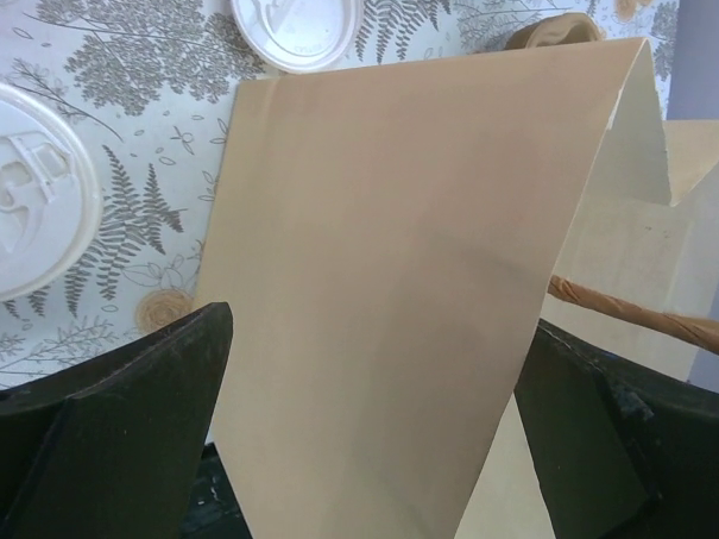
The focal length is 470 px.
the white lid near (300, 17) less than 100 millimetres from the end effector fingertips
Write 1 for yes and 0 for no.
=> 0
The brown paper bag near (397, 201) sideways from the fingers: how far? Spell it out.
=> Ten millimetres right
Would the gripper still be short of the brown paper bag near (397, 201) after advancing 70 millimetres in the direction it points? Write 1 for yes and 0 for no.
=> 0
